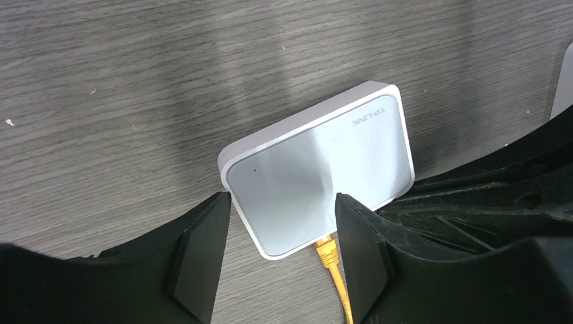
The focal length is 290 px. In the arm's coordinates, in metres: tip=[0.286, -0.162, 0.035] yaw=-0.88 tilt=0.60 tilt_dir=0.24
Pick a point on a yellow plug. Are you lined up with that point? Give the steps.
Yellow plug: at (327, 246)
Where the gripper would land if it went straight down: (278, 195)
Offset right in the image ≈ 0.038 m
Offset up in the image ≈ -0.050 m
Image right, in the arm's axes = (cos(yaw), sin(yaw)) = (cos(-0.88), sin(-0.88)) = (0.637, -0.771)
Image up, in the arm's axes = (-sin(yaw), cos(yaw)) = (0.771, 0.637)
Move = offset right × image right + offset up × image up = 0.038 × (0.637, -0.771) + (-0.050) × (0.771, 0.637) = (-0.014, -0.061) m
New position = tip + move = (0.286, -0.162) + (-0.014, -0.061) = (0.272, -0.223) m
Length of the move = √((-0.014)² + (-0.061)²) = 0.063 m
Lined up (within 0.02 m)? 0.063 ≥ 0.02, so no
